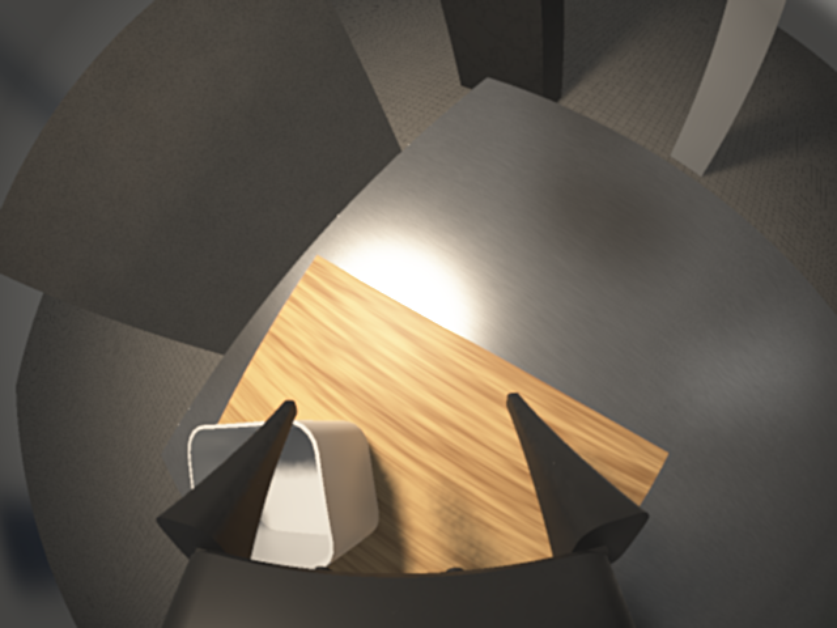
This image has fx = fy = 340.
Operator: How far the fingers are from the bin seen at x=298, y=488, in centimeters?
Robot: approx. 20.3 cm
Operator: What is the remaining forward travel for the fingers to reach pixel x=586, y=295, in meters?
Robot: approx. 0.123 m
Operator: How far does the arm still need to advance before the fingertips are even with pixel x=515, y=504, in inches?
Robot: approx. 1.1 in
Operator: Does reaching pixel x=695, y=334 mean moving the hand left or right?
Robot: right
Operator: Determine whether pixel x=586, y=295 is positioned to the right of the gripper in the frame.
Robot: yes
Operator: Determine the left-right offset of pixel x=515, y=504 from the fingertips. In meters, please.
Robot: right 0.089 m
